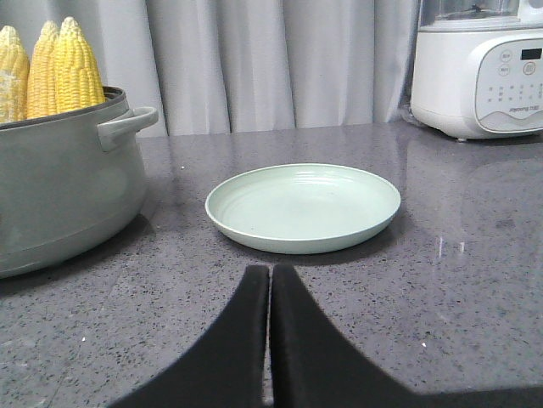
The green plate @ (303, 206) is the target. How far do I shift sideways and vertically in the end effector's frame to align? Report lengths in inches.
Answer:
1.6 inches to the right, then 4.3 inches down.
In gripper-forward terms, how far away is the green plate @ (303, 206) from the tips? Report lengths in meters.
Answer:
About 0.323 meters.
